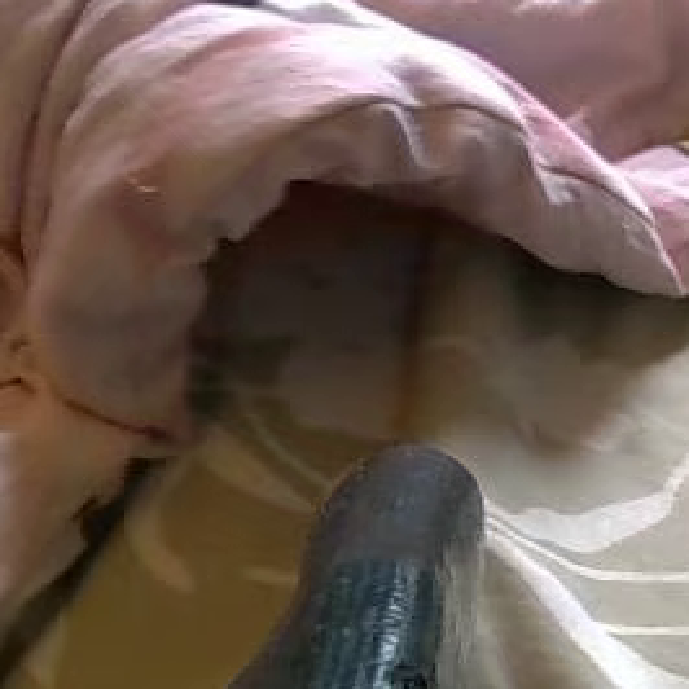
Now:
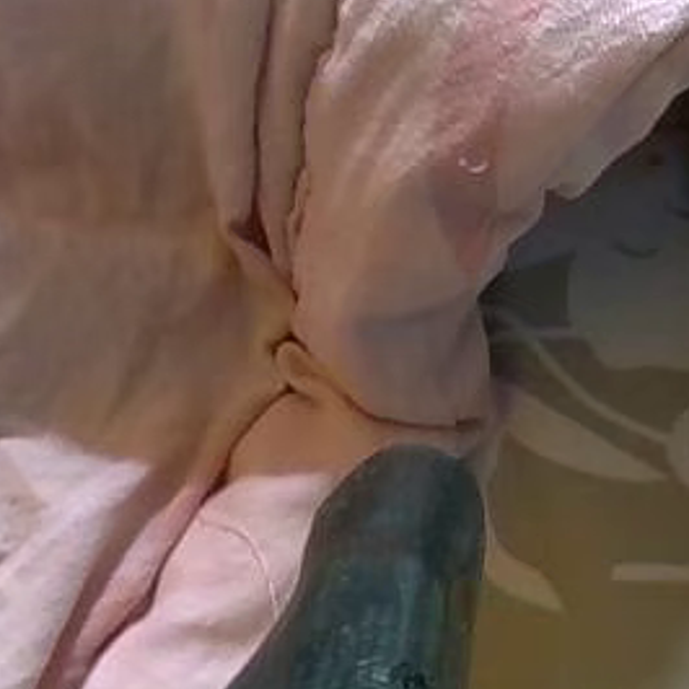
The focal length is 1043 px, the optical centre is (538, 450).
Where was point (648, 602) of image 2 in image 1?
[264, 600]
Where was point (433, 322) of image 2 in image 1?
[123, 326]
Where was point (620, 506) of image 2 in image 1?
[266, 524]
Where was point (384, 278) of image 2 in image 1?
[82, 275]
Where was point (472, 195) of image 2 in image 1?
[145, 212]
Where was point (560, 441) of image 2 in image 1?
[234, 468]
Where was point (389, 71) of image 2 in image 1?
[107, 119]
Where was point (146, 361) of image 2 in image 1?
out of view
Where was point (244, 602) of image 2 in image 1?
out of view
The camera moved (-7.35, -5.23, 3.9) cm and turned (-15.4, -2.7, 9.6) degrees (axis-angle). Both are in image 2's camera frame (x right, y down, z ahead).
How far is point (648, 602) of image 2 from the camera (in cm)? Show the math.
Same point in image 1: (264, 600)
Lens distortion: small
With the camera's turn undone = (264, 600) rotated by (15.4, 2.7, -9.6) degrees = (323, 358)
Shift in x = 323 − 648 = -325 px
Pixels from centre = 323 − 538 = -215 px
Depth = (focal length × move right − pixels from centre × move ahead) / shift = (1043 × (-7.35) − (-215) × 3.9) / (-325) = (-7666.05 − (-838.5)) / (-325) = -6827.55 / (-325) = 21.0 cm
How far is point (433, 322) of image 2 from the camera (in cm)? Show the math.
Same point in image 1: (123, 326)
Lens distortion: small
With the camera's turn undone = (123, 326) rotated by (15.4, 2.7, -9.6) degrees = (116, 104)
Shift in x = 116 − 433 = -317 px
Pixels from centre = 116 − 538 = -422 px
Depth = (focal length × move right − pixels from centre × move ahead) / shift = (1043 × (-7.35) − (-422) × 3.9) / (-317) = (-7666.05 − (-1645.8)) / (-317) = -6020.25 / (-317) = 19.0 cm
